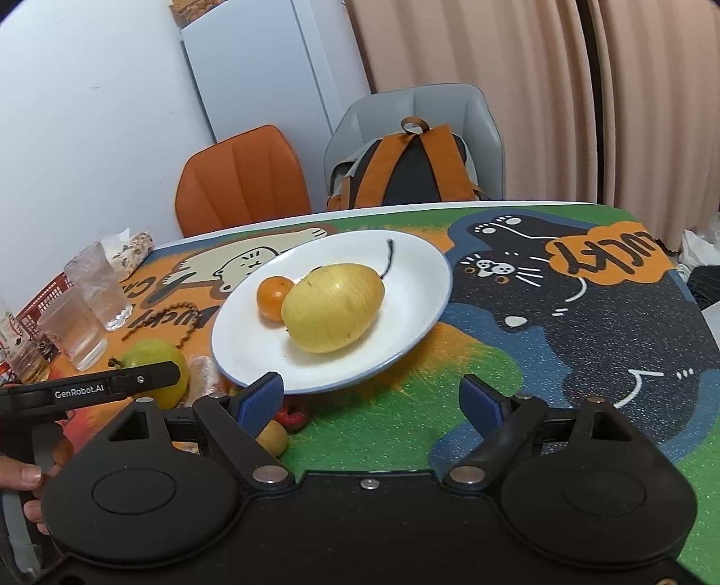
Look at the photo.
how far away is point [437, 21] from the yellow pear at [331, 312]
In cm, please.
Between the yellow pear at [331, 312] and point [437, 21], the distance is 142.0 cm.
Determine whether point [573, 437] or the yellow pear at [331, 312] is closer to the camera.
Measured from the camera, the closer of point [573, 437] and the yellow pear at [331, 312] is point [573, 437].
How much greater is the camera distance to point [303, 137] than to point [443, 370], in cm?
From the camera, point [303, 137] is more distant than point [443, 370] by 81.3 cm.
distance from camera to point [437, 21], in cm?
From the viewpoint of this photo, point [437, 21] is 101.4 cm away.
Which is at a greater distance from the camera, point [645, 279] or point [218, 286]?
Seen from the camera, of point [645, 279] and point [218, 286] the further one is point [218, 286].
